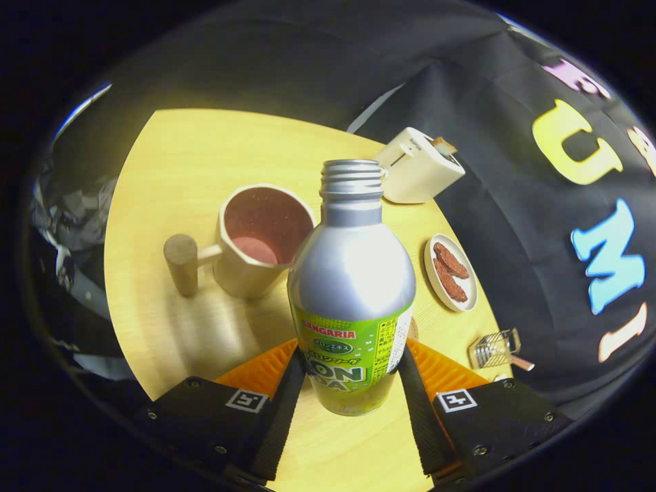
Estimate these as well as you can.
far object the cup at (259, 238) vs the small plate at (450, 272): small plate
